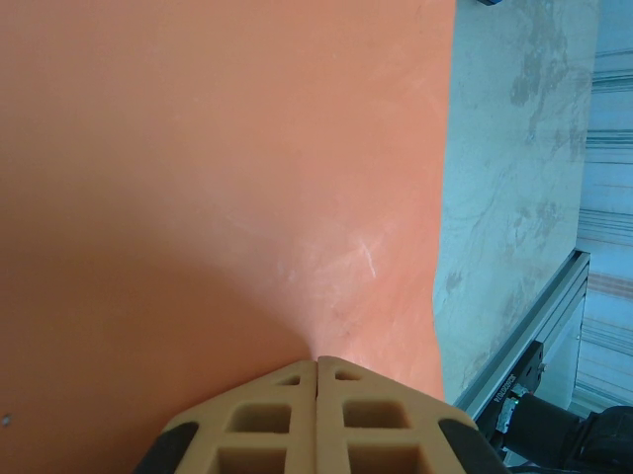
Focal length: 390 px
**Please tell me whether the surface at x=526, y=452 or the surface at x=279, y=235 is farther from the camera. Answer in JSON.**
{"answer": "surface at x=526, y=452"}

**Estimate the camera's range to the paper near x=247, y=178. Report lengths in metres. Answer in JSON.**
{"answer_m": 0.071}

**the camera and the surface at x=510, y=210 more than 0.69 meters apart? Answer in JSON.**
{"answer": false}

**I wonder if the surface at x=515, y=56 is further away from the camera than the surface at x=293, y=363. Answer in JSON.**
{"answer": true}

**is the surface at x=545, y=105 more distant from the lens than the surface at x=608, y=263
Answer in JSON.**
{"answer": false}

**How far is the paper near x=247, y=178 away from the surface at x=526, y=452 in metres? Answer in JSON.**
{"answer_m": 0.440}

